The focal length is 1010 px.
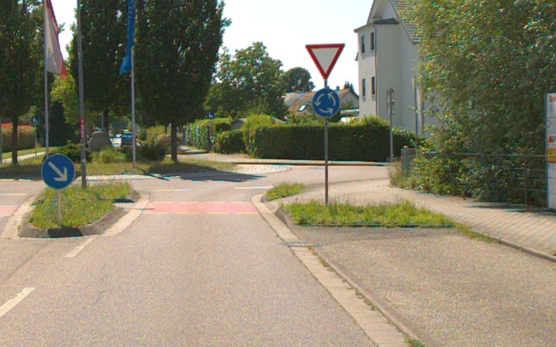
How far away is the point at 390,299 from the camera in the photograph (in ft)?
33.4

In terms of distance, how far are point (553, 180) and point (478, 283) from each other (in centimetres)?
888

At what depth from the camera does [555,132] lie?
19.2m

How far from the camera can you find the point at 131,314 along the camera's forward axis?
9154 mm

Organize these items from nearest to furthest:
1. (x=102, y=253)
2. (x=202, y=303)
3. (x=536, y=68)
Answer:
(x=202, y=303), (x=102, y=253), (x=536, y=68)

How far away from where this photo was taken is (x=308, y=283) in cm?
1138

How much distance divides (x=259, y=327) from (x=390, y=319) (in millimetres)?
1249

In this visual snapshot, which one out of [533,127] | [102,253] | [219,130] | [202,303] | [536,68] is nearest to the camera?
[202,303]

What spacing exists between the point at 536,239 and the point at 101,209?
8831 millimetres

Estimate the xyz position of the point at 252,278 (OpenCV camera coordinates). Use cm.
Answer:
(-30, 115, 1164)

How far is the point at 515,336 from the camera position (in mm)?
8229

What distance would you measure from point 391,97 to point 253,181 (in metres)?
33.0

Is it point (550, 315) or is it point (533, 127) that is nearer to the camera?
point (550, 315)

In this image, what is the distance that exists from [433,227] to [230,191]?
14.3 meters

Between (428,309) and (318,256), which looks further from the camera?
(318,256)

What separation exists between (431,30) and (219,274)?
1276 centimetres

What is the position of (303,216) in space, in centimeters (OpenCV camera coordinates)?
(48, 78, 1955)

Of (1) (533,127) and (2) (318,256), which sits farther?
(1) (533,127)

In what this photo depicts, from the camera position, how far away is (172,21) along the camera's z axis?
41361 millimetres

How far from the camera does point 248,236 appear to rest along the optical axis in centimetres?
1702

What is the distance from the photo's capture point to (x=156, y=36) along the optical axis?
137ft

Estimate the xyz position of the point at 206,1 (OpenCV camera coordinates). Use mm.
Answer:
(-3083, -7033, 43010)

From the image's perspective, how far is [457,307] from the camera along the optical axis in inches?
378
